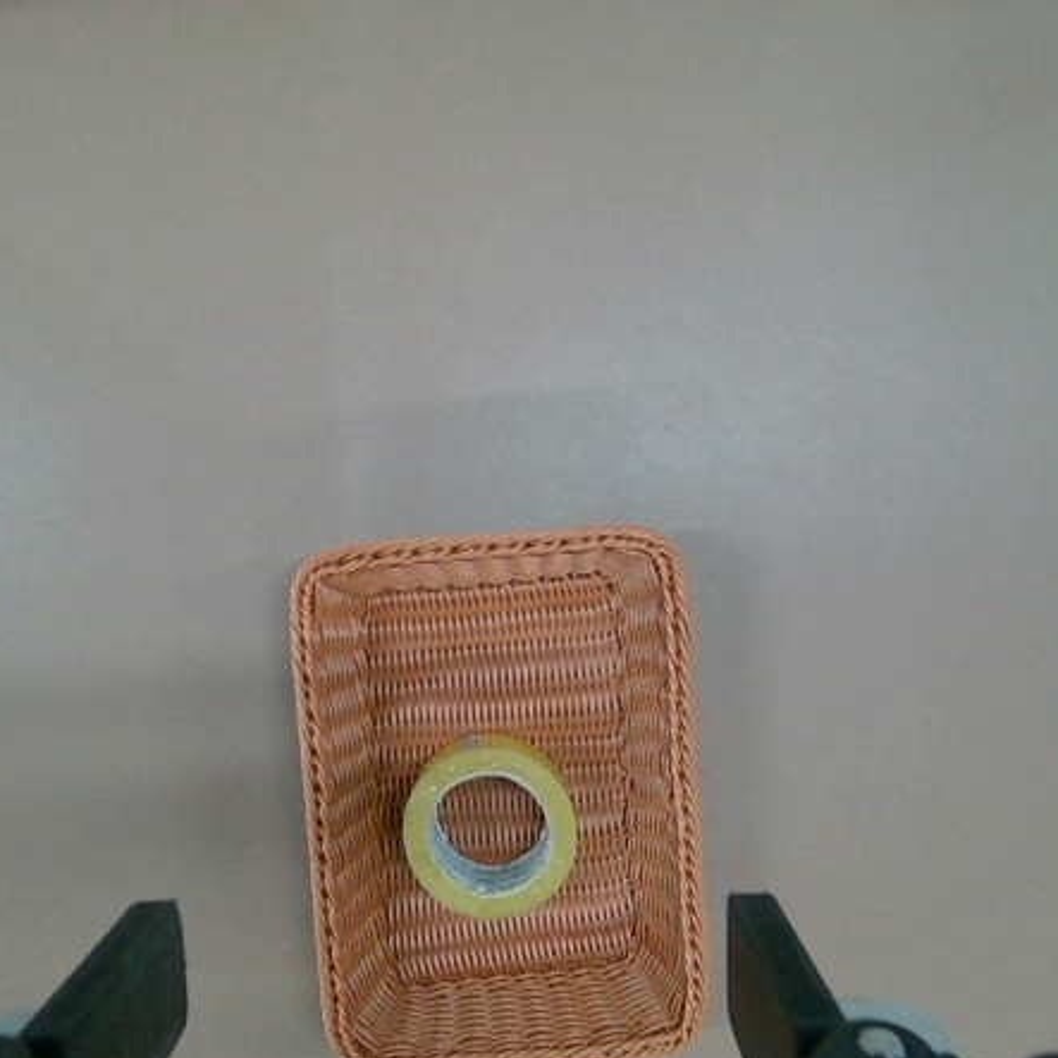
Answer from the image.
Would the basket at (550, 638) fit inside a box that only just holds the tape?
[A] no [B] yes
[A]
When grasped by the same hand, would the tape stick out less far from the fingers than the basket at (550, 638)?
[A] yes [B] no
[A]
